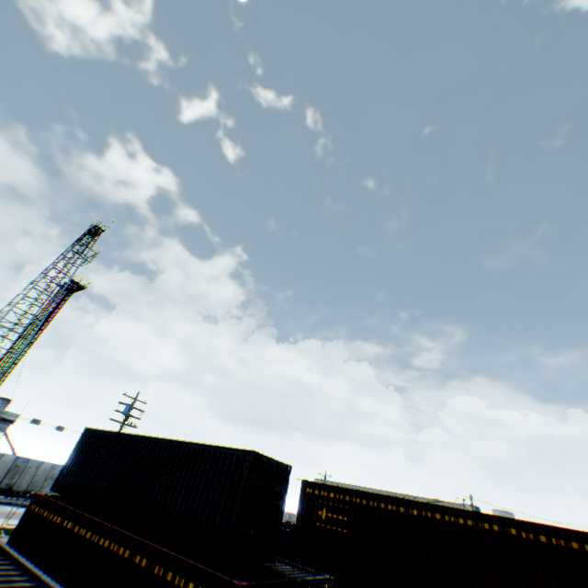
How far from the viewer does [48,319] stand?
41.1 meters

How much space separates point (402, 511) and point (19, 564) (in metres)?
13.9

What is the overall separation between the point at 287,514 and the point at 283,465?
66939mm

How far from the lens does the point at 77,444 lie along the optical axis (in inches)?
628

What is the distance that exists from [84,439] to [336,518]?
14.0 m

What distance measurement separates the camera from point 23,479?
30.1 metres

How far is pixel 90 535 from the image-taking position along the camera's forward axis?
10.3 metres

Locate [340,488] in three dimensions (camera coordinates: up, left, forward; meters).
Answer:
(-10.15, -2.42, 15.35)

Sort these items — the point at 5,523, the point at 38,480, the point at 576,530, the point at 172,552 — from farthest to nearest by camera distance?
the point at 38,480 > the point at 5,523 > the point at 576,530 > the point at 172,552

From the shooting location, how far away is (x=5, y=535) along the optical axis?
17.2 metres

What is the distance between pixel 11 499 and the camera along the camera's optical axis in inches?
1110

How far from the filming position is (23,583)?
4.73 m

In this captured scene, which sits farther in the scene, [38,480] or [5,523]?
[38,480]

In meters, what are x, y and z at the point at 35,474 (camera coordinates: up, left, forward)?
(-18.97, 27.17, 30.89)

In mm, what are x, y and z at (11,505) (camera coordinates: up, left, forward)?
(-19178, 25585, 26625)

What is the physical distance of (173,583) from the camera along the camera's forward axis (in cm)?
786

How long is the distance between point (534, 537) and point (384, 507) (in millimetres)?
5633

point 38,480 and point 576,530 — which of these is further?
point 38,480

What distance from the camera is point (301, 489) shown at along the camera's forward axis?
53.3ft

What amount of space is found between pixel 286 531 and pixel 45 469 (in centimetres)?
2692

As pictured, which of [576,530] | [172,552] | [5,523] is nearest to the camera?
[172,552]

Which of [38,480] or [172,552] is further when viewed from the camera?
[38,480]

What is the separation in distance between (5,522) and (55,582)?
2491 cm
